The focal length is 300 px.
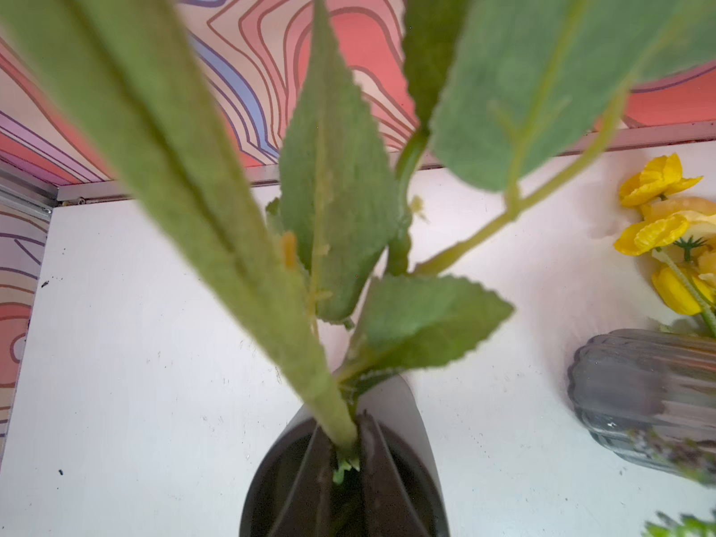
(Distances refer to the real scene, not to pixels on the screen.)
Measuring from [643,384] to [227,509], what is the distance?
0.36 metres

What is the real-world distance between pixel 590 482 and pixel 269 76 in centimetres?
45.2

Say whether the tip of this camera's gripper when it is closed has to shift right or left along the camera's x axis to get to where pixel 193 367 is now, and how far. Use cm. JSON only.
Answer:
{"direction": "left", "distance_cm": 17.6}

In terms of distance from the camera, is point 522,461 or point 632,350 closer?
point 632,350

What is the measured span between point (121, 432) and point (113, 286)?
0.15 m

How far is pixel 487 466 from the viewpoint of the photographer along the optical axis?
0.941 feet

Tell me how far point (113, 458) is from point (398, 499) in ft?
1.26

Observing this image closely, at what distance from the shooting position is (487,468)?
28.6 centimetres

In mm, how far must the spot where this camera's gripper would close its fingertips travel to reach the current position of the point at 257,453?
256

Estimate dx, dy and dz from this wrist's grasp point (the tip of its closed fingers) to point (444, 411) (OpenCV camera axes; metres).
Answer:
(0.087, 0.082, 0.203)

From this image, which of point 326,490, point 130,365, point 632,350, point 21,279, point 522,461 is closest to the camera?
point 326,490

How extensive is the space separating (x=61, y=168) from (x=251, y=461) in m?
0.42

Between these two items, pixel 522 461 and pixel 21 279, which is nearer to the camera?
pixel 522 461

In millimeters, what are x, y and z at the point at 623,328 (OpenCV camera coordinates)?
(259, 55, 307)

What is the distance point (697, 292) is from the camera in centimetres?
28.5

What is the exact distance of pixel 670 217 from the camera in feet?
0.90

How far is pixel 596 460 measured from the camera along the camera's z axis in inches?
11.18

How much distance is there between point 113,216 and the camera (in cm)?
36.7

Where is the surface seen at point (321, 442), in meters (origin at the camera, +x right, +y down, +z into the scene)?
(-0.010, 0.044, 0.081)

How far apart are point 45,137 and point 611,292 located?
626 mm

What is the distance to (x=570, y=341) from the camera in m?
0.31

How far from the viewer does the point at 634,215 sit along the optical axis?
1.089 ft

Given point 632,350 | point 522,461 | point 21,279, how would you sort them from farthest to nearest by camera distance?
point 21,279
point 522,461
point 632,350

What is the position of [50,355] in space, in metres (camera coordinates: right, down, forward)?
(-0.356, 0.094, 0.332)

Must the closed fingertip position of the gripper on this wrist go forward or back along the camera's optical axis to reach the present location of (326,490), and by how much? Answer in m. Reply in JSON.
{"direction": "back", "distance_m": 0.026}

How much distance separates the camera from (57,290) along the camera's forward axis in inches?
13.75
